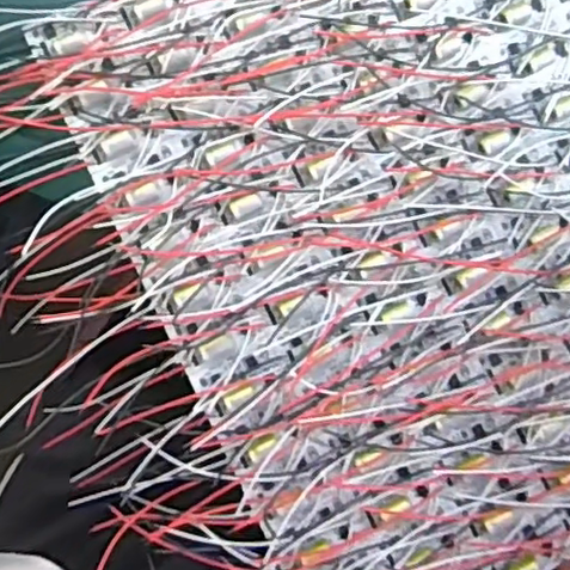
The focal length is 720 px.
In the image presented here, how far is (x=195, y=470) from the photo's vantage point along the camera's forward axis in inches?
11.74

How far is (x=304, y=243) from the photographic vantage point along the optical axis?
291mm

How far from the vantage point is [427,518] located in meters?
0.304

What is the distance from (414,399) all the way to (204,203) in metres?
0.116

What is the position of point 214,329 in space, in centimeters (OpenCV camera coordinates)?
(-2.8, 1.6, 29.2)

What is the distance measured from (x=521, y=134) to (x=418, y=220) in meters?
0.057

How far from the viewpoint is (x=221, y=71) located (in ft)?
0.942

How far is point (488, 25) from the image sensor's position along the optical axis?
0.293 m

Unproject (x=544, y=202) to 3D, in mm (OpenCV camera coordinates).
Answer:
(110, -36, 297)

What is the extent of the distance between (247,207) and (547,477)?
0.164 metres

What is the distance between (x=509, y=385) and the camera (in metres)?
0.299

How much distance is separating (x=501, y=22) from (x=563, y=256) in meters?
0.103

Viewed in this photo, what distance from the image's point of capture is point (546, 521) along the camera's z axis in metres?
0.308

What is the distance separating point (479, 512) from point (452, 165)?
140mm

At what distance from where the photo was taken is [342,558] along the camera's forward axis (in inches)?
11.93

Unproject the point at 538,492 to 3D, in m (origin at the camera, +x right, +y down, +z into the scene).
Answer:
(0.103, 0.082, 0.305)

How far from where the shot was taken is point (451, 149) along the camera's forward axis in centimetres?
29.4
